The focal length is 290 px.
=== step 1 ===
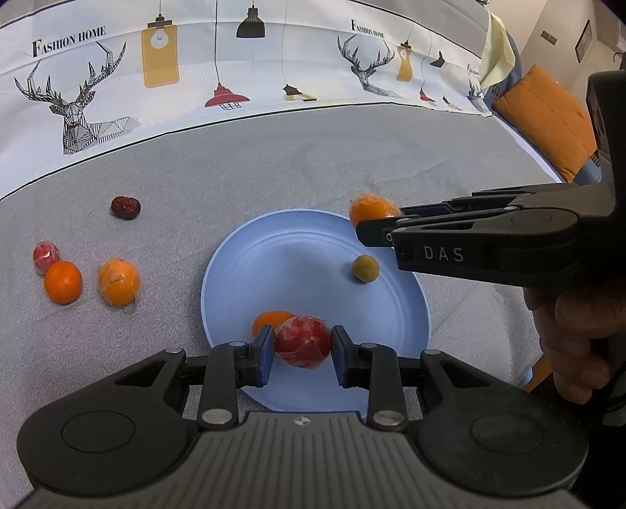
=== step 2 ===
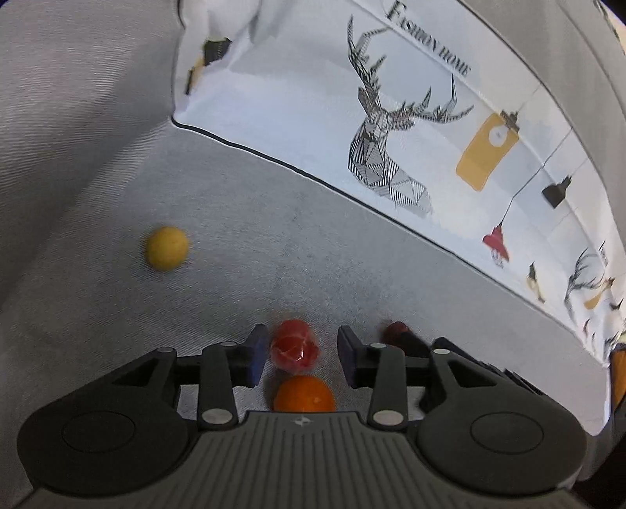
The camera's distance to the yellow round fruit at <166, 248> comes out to 16.0 cm.
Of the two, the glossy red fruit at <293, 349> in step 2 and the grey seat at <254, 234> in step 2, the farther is the grey seat.
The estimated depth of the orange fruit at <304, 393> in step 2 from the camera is 15.7 cm.
